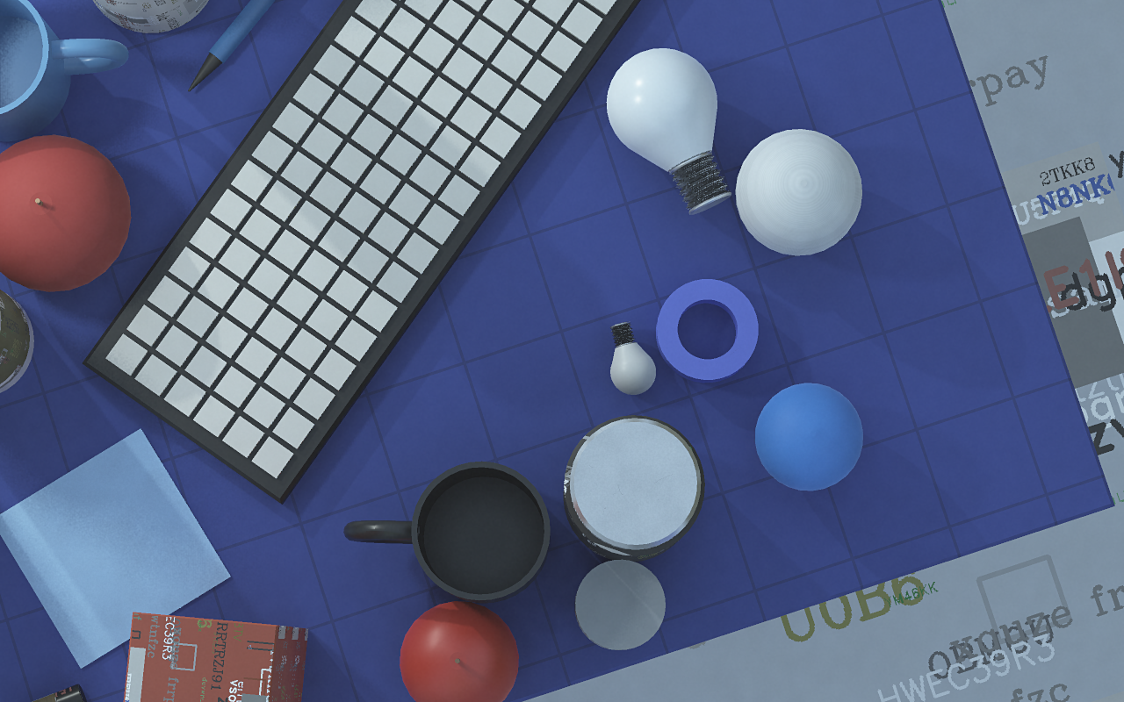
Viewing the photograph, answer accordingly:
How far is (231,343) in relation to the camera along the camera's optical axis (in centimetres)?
174.1

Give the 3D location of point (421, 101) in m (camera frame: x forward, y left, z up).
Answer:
(1.754, 0.075, 0.133)

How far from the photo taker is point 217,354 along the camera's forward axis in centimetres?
174.3

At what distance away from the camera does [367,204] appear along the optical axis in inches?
68.82

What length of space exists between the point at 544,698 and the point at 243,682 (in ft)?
2.799

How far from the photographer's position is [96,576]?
174.4 cm

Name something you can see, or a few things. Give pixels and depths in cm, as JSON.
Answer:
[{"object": "jar", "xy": [633, 488], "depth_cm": 161.7}, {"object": "ball", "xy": [798, 192], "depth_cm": 170.0}]

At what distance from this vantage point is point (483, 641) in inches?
66.52

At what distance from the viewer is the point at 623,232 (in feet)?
5.788

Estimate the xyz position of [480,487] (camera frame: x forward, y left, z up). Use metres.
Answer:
(1.747, 0.043, -0.073)

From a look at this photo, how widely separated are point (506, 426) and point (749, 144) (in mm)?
201

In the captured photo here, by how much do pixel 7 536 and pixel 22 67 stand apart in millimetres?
253

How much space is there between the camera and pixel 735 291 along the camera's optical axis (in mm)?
1742

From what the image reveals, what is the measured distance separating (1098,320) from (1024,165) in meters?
0.127

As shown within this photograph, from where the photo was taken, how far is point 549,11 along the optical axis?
1.758 meters
